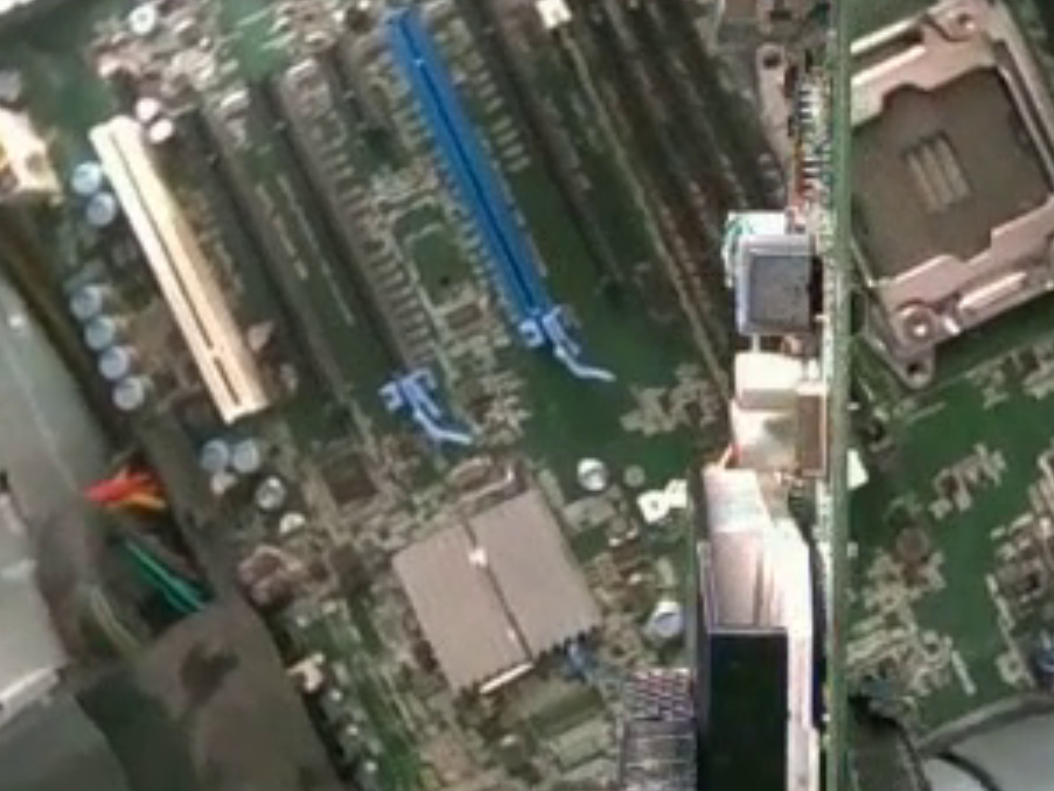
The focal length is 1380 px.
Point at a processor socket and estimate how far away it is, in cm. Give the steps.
Location: (975, 187)
Endpoints: (884, 29), (1010, 310)
Size in pixels = √((1010 − 884)² + (310 − 29)²) = 308 px
Actual size ≈ 8.5 cm
Depth = focal length × actual size ÷ size in pixels = 1380 × 8.5 ÷ 308 = 38.1 cm
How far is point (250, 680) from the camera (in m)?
0.332
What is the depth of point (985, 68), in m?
0.380
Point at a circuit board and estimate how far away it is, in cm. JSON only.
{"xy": [432, 103], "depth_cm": 37.0}
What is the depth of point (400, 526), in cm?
38.0
